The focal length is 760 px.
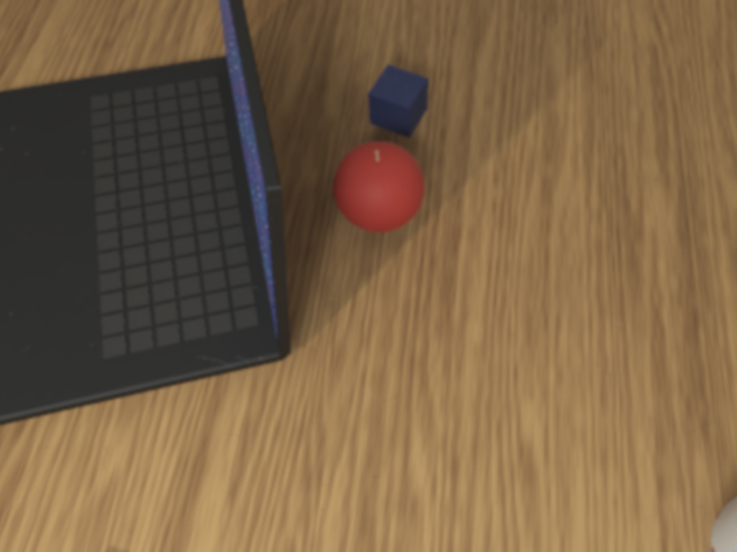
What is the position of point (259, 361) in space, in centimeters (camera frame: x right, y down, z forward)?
(-7.8, 6.3, 57.2)

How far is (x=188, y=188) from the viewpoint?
2.144 feet

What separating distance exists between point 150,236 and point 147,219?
0.055 feet

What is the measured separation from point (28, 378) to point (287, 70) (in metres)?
0.35

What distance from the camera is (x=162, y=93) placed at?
709 millimetres

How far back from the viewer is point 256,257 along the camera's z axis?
2.018 feet

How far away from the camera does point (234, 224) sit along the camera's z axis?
63.2 cm

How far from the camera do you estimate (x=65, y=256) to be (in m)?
0.62

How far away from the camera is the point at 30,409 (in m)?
0.56

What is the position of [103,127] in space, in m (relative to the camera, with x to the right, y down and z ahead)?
(-0.227, -0.129, 0.691)

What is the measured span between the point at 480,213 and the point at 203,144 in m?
0.25

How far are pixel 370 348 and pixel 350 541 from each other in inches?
5.53

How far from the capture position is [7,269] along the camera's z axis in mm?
621

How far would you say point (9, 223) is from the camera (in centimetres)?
64.4

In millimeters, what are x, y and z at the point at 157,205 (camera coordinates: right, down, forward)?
(-170, -58, 645)

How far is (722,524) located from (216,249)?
1.375 ft

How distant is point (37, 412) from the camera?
56.2 cm
